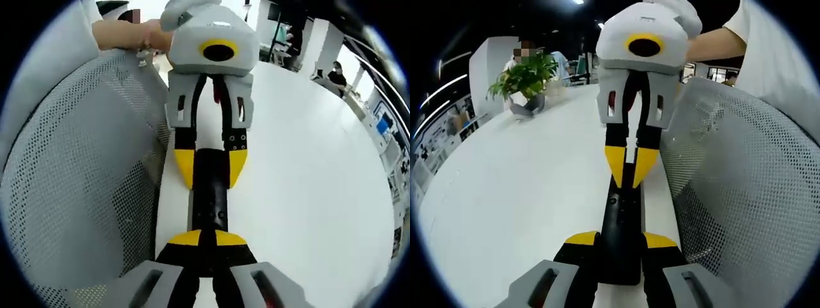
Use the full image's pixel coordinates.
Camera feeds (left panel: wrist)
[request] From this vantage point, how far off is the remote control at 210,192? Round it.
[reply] It's about 0.14 meters away.
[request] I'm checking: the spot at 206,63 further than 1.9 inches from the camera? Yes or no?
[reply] yes
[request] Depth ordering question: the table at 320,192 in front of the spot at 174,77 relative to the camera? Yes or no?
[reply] no
